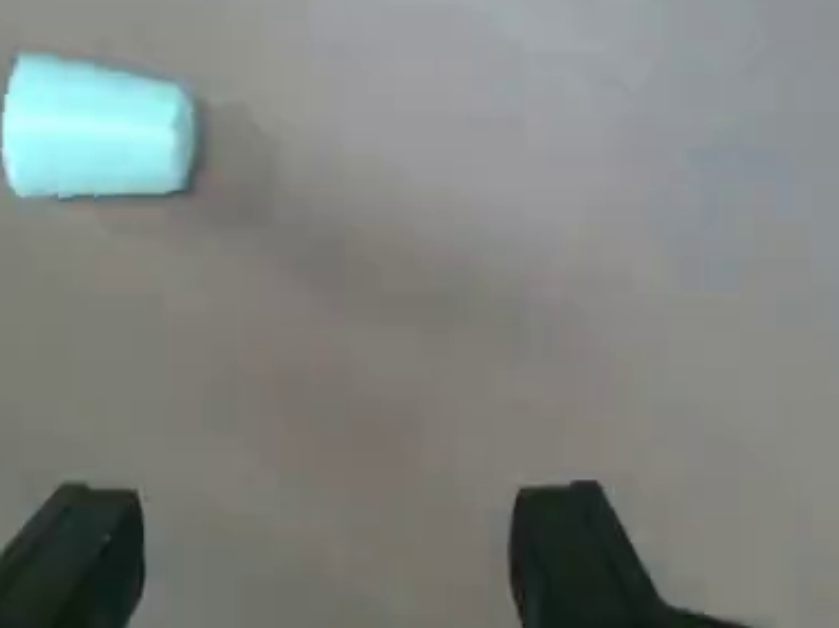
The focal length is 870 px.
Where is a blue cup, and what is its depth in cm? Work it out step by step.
Pixel: (90, 131)
Edges: (3, 125), (196, 125)
Span in the image = 196 - 3 = 193 px
True span: about 9.4 cm
Depth = focal length * true span / span in the image = 870 * 9.4 / 193 = 42.4 cm
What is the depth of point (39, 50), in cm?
48.7
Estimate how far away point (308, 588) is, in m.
0.532
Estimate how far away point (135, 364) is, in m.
0.514
